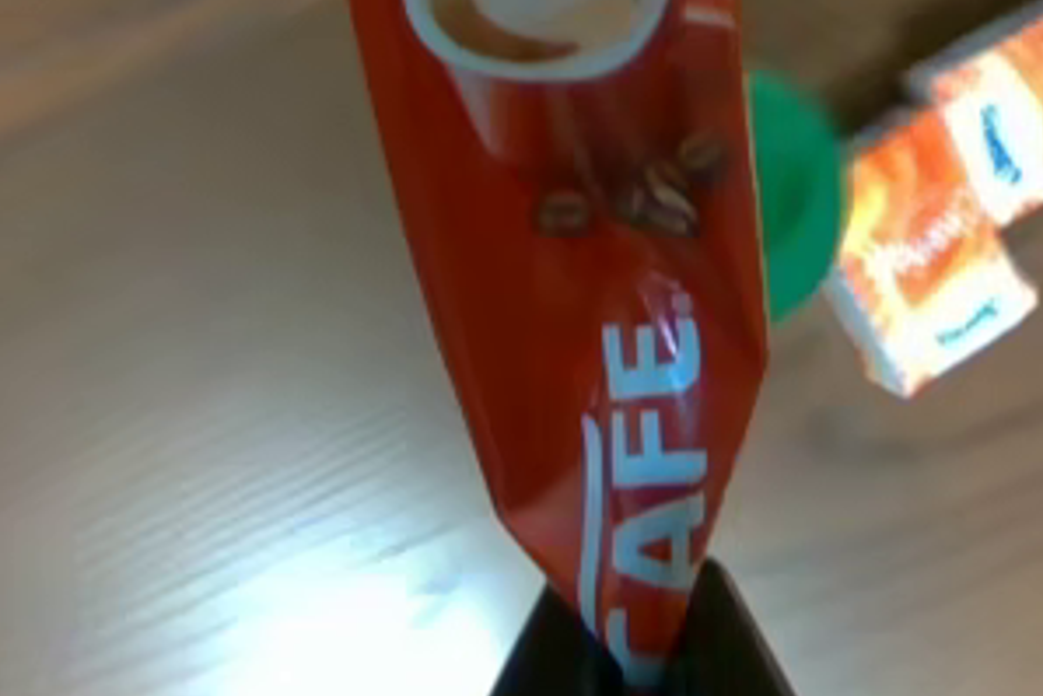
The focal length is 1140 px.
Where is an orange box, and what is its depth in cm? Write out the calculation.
Position in the image: (929, 292)
Edge pixels: (856, 154), (965, 358)
Apparent size = sqrt((965 - 856)**2 + (358 - 154)**2) = 231 px
Physical size ~ 7.0 cm
Depth = focal length * physical size / apparent size = 1140 * 7.0 / 231 = 34.5 cm
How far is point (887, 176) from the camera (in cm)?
32.8
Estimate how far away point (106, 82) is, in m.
0.314
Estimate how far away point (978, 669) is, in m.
0.388
